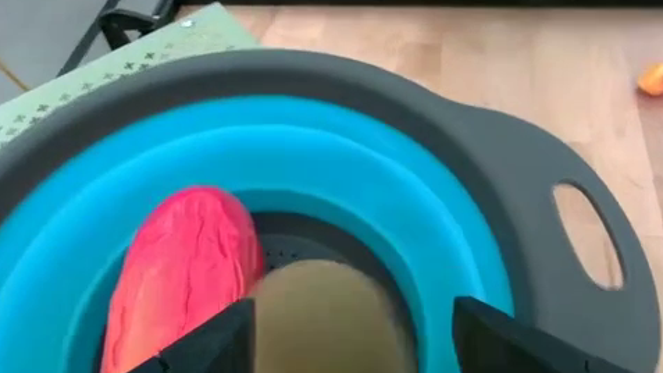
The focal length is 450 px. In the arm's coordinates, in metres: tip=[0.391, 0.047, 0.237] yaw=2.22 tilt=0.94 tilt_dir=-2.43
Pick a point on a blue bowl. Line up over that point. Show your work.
Blue bowl: pixel (516, 259)
Spot straight below the gripper: (354, 354)
Error right in the picture ~ 0.047 m
Error up in the picture ~ 0.019 m
Picture right, in the arm's axes = (cos(yaw), sin(yaw)) = (cos(2.22), sin(2.22)) = (-0.605, 0.797)
Picture up, in the arm's axes = (-sin(yaw), cos(yaw)) = (-0.797, -0.605)
Move = error right * picture right + error up * picture up = 0.047 * (-0.605, 0.797) + 0.019 * (-0.797, -0.605) = (-0.044, 0.026) m
Goal = tip + move = (0.391, 0.047) + (-0.044, 0.026) = (0.347, 0.073) m
Length of the move = sqrt((-0.044)**2 + 0.026**2) = 0.051 m
Lined up before moving (within 0.02 m)? 0.051 >= 0.02, so no
